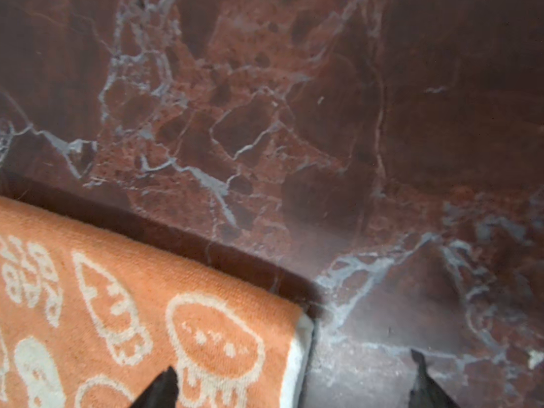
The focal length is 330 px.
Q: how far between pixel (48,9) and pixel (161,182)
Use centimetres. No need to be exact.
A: About 9 centimetres apart.
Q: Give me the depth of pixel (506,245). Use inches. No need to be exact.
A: That's 4 inches.
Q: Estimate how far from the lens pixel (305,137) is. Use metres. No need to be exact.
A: About 0.12 metres from the camera.
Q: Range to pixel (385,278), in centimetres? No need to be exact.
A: 12 centimetres.
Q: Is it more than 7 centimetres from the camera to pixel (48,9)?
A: yes
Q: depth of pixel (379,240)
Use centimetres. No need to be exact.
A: Close to 11 centimetres.
